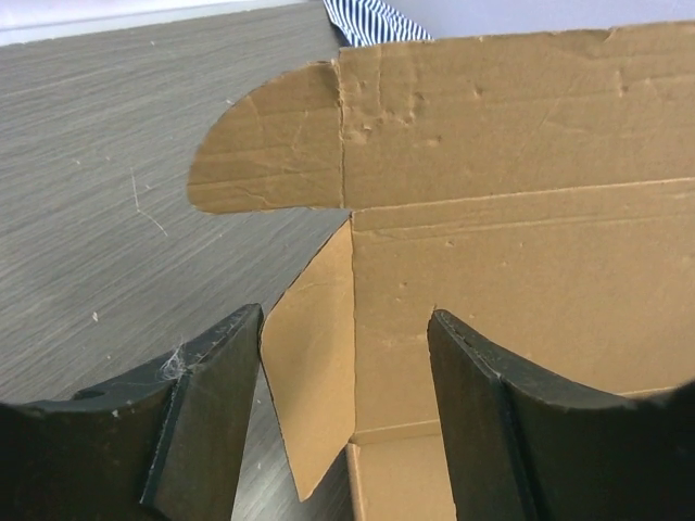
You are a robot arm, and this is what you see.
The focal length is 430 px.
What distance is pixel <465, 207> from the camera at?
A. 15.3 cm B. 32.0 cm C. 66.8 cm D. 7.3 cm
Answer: A.
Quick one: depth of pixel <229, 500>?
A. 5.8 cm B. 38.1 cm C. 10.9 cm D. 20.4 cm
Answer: C.
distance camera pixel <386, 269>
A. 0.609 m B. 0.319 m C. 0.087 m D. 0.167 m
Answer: D.
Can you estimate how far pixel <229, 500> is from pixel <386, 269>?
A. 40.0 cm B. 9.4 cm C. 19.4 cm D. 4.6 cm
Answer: B.
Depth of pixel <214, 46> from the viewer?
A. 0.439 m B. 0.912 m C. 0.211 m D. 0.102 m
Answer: A.
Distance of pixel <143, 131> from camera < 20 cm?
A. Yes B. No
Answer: B.
